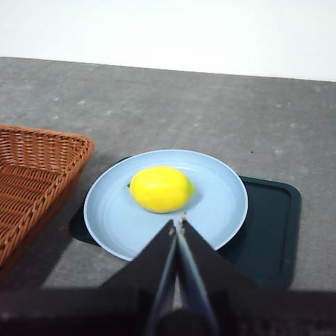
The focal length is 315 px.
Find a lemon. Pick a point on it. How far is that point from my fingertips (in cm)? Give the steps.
Where the fingertips would meet: pixel (179, 242), depth: about 12.3 cm
Lemon: pixel (161, 190), depth: about 36.2 cm
Forward = object depth - fingertip depth = 36.2 - 12.3 = 23.9 cm
Right of the fingertips: about -1.9 cm
Down from the fingertips: about -0.3 cm
Straight-line distance = sqrt(forward^2 + right^2 + down^2) = sqrt(23.9^2 + (-1.9)^2 + (-0.3)^2) = 24.0 cm
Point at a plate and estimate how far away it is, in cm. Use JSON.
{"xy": [221, 203], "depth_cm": 39.7}
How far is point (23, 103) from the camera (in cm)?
67.1
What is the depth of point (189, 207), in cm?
39.8
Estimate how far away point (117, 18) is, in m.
0.733
